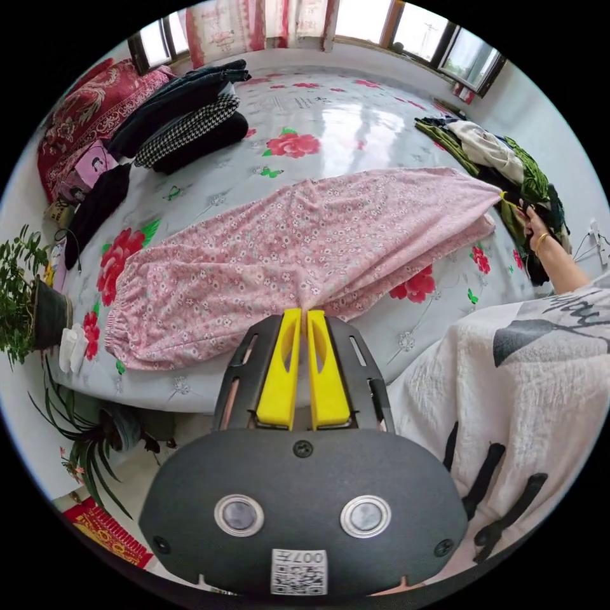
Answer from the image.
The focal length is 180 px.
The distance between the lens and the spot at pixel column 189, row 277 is 27.3cm.
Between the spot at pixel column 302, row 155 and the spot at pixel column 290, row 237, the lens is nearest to the spot at pixel column 290, row 237.
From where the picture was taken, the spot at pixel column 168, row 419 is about 67.6cm away.
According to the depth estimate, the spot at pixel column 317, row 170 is 37.3cm from the camera.
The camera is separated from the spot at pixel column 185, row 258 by 28.8cm.
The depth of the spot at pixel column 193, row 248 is 29.1cm.
